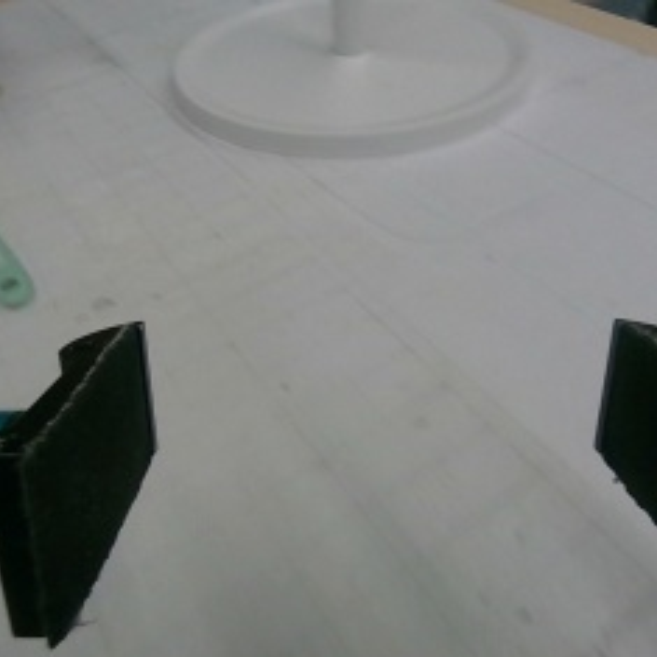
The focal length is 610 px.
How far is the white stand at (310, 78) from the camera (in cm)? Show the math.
Physical size ≈ 19.2 cm
Opposite edges: (174, 78), (524, 78)
Size in pixels = 524 - 174 = 350 px
Depth = focal length · physical size / size in pixels = 610 · 19.2 / 350 = 33.5 cm
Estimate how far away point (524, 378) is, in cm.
19.4
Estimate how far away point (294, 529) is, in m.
0.163
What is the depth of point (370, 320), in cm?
21.6
